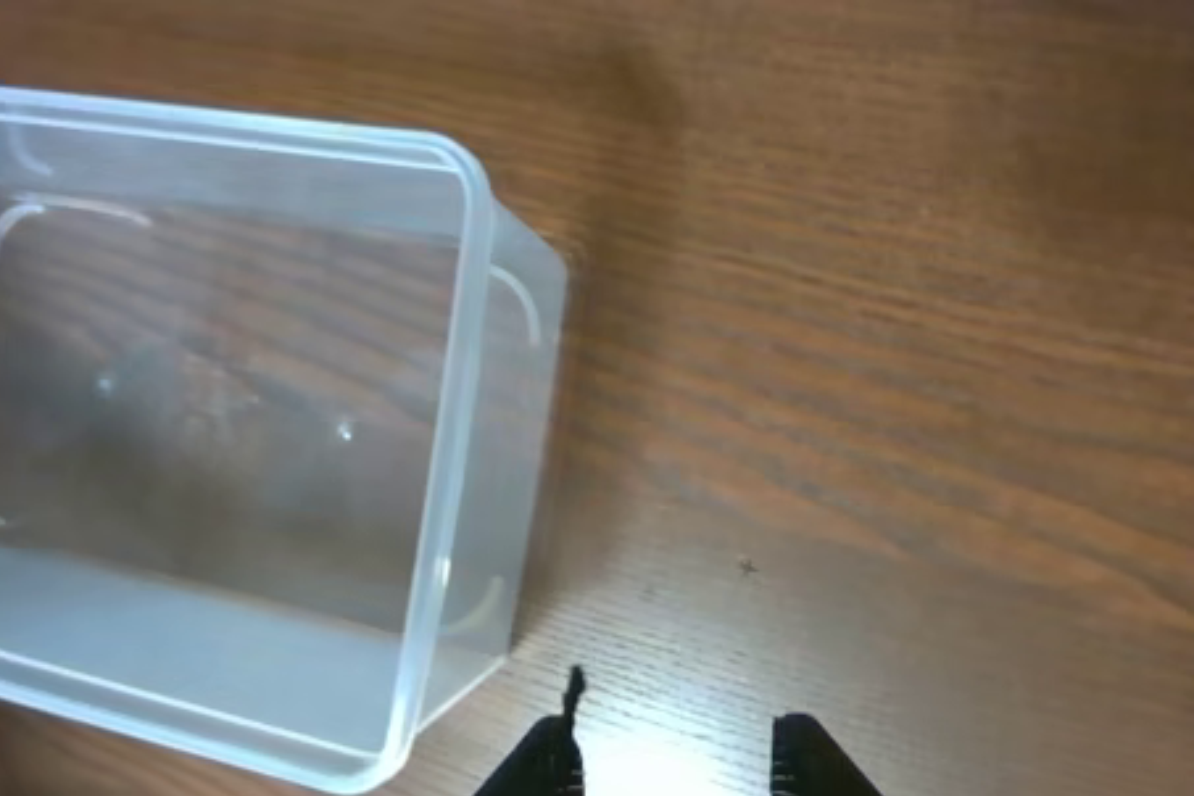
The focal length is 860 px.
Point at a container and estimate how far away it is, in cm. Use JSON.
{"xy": [201, 314], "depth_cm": 36.1}
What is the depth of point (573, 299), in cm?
32.3
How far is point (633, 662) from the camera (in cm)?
32.2
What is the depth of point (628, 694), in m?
0.323
